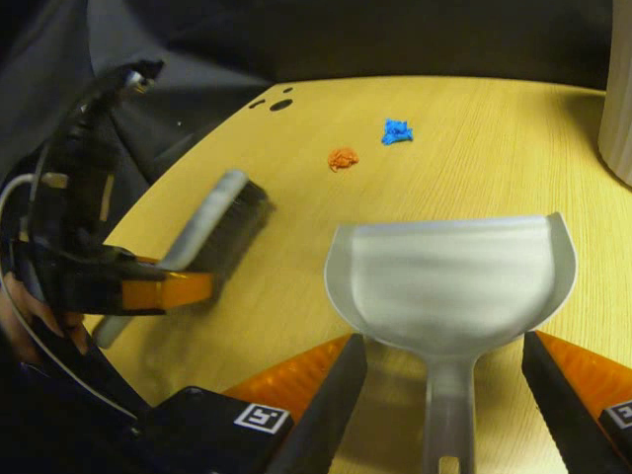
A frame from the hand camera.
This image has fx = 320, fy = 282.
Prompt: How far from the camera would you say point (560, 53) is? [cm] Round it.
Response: 31 cm

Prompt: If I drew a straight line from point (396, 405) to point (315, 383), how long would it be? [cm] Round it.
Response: 12 cm

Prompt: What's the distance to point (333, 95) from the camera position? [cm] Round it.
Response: 56 cm

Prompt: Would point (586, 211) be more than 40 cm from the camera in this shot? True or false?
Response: false

